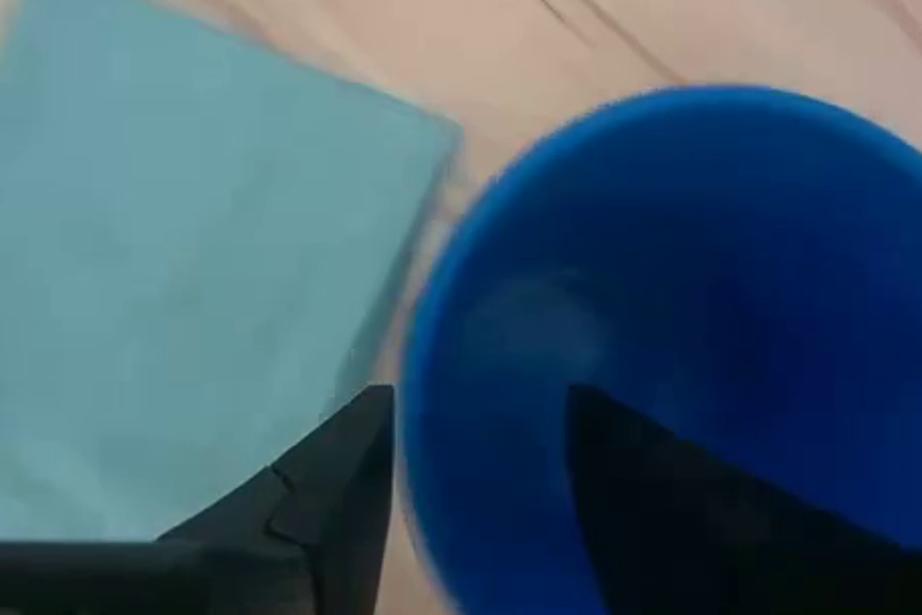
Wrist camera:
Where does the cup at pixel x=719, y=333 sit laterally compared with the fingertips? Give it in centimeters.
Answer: right 6.1 cm
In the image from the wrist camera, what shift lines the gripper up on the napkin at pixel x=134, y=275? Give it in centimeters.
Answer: left 8.4 cm; up 0.2 cm
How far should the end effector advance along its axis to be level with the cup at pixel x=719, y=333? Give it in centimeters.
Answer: ~4.7 cm
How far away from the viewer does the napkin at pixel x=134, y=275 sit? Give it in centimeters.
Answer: ~16.9 cm
